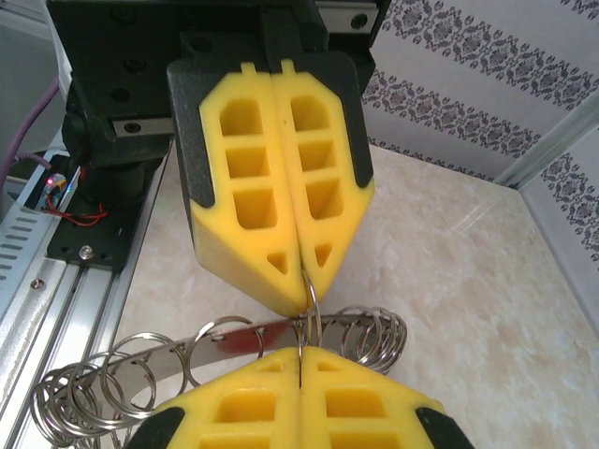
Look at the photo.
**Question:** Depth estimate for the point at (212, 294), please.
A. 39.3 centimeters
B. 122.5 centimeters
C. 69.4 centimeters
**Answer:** A

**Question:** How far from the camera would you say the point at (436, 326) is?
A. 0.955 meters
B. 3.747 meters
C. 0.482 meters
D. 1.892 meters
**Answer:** C

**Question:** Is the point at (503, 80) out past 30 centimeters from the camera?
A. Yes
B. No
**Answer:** A

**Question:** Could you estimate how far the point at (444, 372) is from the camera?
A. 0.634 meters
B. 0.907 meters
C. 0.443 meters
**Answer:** C

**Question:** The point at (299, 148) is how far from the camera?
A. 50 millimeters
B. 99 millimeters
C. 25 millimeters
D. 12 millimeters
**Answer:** B

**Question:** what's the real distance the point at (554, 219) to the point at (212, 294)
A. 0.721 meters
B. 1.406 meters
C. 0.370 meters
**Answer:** A

